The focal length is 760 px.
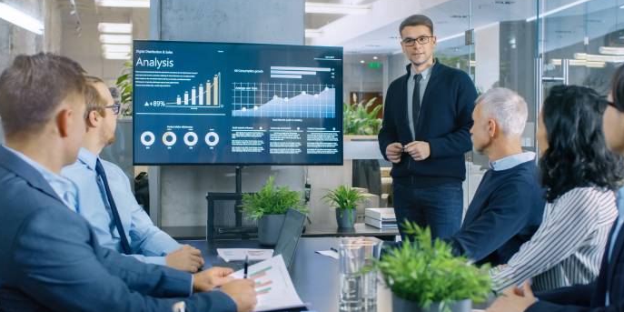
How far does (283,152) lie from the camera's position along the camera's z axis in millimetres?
4427

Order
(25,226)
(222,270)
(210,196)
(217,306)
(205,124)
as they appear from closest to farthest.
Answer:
(25,226) → (217,306) → (222,270) → (210,196) → (205,124)

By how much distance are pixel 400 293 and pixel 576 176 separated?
1002 millimetres

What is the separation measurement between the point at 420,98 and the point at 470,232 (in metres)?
1.64

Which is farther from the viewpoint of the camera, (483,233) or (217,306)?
(483,233)

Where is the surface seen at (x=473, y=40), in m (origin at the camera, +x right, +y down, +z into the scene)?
(1.14, -0.81, 5.35)

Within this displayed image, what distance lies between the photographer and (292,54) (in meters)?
4.38

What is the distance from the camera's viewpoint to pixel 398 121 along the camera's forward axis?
4.13 metres

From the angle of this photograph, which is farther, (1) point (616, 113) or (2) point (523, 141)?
(2) point (523, 141)

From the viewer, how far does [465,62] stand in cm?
554

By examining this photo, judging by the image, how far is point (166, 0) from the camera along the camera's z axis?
14.8 ft

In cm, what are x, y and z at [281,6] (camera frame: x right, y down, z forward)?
(-19, -90, 462)

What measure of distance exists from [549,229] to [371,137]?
374 cm

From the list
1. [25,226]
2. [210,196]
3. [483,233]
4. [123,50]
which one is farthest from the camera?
[123,50]

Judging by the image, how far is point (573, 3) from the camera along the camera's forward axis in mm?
4132

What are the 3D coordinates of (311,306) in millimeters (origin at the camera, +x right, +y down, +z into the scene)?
(-2, 383, 1941)

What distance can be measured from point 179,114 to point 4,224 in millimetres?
2811

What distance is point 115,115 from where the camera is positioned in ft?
9.71

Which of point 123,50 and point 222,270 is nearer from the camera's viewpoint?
point 222,270

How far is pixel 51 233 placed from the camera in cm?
149

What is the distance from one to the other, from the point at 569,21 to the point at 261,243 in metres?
2.22

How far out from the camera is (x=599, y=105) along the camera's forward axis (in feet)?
7.18

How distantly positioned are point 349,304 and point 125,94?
4087 mm
